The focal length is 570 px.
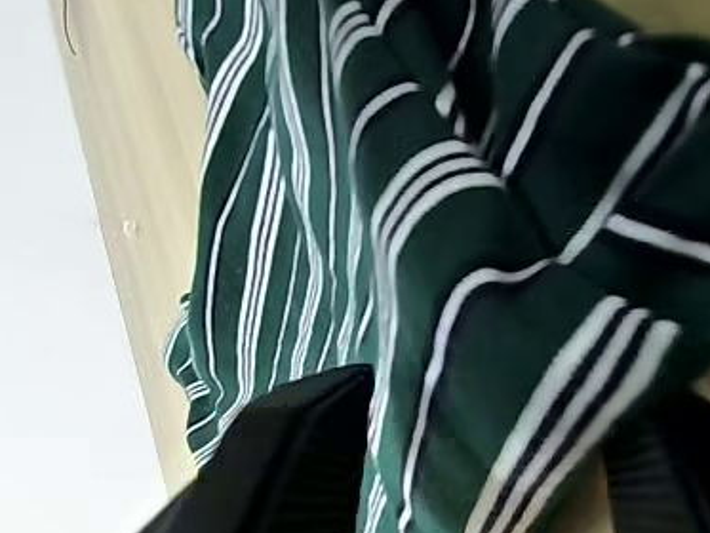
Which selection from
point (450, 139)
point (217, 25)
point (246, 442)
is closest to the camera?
point (246, 442)

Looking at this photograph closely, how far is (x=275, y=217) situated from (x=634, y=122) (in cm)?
14.9

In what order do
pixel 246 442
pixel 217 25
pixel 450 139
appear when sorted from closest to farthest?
pixel 246 442
pixel 450 139
pixel 217 25

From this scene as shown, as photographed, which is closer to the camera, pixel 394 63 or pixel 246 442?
pixel 246 442

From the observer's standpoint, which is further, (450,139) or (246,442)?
(450,139)

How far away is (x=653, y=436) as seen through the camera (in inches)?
2.42

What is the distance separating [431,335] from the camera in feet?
0.284

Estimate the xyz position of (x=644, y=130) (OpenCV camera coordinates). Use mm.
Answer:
(37, -18, 70)

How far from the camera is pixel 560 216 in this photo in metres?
0.077

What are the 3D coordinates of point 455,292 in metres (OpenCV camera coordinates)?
(0.014, 0.004, 0.082)

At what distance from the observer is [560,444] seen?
7.0 cm

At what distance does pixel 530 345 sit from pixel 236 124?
171 mm

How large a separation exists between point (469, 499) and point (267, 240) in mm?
144

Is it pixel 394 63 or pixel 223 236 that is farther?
pixel 223 236

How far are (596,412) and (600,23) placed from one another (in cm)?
5.5

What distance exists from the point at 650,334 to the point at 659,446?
0.013 metres

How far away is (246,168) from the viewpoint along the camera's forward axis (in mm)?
220

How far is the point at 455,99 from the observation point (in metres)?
0.098

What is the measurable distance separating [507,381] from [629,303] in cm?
1.8

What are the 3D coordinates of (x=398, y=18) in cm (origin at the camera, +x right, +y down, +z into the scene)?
(0.8, -4.5, 11.0)

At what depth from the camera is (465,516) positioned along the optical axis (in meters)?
0.090

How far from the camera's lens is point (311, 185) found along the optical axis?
6.51 inches

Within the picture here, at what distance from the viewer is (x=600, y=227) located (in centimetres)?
7.2
